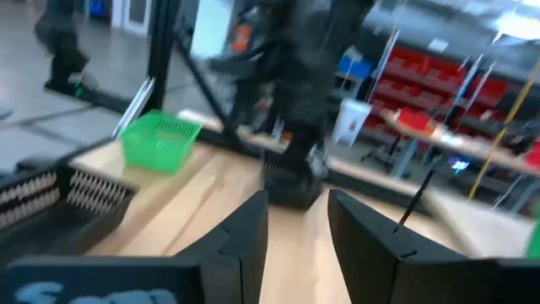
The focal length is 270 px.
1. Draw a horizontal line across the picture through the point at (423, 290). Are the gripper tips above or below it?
Above
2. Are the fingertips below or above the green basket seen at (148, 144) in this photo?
Below
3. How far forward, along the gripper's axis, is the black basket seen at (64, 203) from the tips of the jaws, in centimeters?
Around 20.5 cm
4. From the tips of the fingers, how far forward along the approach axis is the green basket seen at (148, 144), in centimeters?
Around 33.7 cm
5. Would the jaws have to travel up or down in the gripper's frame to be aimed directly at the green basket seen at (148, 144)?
Down
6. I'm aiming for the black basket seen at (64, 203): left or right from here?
Left
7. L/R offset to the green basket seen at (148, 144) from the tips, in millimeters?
217 mm to the left
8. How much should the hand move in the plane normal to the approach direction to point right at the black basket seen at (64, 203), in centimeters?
27.6 cm to the left; 12.6 cm down
